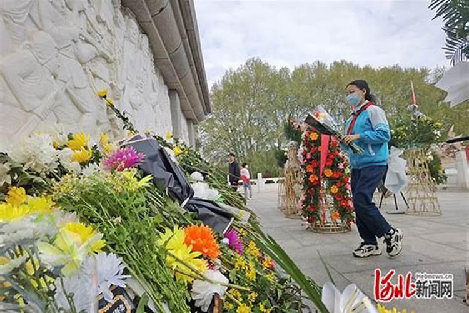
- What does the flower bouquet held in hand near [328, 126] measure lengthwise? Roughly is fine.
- 58 centimetres.
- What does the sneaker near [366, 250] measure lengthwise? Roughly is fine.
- 23 centimetres.
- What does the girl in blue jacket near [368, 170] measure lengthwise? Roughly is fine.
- 144 centimetres.
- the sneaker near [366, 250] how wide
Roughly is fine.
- 11 centimetres.
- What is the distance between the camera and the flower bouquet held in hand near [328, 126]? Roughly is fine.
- 396 centimetres.
